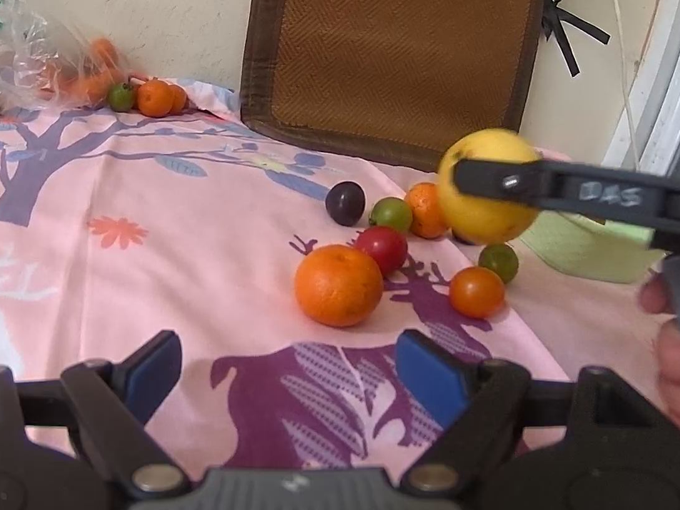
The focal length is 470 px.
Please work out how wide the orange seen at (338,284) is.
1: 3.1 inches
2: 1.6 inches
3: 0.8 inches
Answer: 2
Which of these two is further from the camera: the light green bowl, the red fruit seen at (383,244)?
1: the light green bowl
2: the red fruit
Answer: 1
